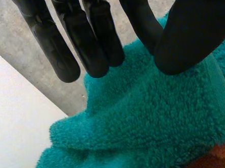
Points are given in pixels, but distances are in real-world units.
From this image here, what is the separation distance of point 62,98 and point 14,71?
0.116 meters

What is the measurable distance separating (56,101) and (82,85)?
70 mm

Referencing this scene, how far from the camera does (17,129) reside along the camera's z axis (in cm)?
33.9

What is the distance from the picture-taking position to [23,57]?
1.512 ft

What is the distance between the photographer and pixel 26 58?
1.512ft

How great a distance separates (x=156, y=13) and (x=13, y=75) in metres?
0.341

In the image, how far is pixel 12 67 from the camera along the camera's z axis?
44.4 cm

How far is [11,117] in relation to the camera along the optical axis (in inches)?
13.63

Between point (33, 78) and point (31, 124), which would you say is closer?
point (31, 124)

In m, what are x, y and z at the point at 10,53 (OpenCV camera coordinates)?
(-0.231, -0.070, 0.460)

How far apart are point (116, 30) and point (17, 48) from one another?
22.8 centimetres

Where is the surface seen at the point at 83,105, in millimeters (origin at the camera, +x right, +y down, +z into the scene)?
(-67, 49, 471)

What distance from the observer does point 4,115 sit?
33.8 centimetres

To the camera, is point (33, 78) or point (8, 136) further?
point (33, 78)

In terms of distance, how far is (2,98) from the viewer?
362 millimetres

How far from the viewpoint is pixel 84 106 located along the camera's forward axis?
1.545 feet

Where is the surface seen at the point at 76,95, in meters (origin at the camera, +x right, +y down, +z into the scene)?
(-0.082, 0.028, 0.469)

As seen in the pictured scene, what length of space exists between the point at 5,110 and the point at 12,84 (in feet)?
0.250

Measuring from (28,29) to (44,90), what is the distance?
0.144 meters

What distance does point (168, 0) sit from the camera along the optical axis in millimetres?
448
